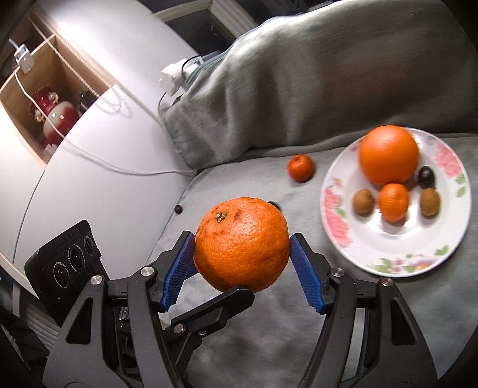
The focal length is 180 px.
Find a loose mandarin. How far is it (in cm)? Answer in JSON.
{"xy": [300, 168], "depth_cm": 24.9}
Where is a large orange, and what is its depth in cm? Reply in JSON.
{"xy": [242, 244], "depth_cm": 10.2}
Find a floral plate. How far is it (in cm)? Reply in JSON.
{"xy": [337, 226], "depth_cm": 16.3}
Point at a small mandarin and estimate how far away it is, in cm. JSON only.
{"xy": [394, 201], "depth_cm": 12.5}
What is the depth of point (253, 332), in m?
0.163
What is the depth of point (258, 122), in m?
0.305
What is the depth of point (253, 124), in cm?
31.0
